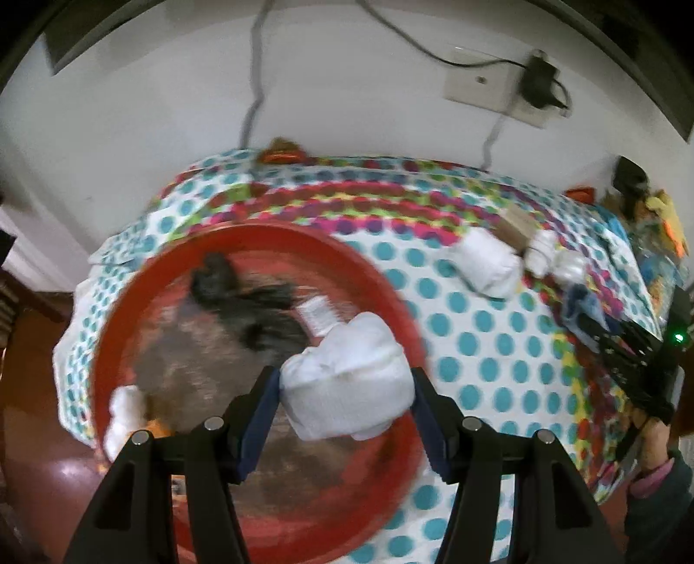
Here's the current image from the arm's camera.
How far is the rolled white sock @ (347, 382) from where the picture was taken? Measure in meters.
roughly 0.10 meters
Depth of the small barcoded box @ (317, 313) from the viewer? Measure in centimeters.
roughly 22 centimeters
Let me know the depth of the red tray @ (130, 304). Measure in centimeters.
roughly 22 centimeters
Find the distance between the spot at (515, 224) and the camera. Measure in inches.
roughly 10 inches
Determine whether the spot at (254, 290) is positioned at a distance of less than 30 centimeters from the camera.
yes
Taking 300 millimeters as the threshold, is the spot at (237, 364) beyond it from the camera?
no
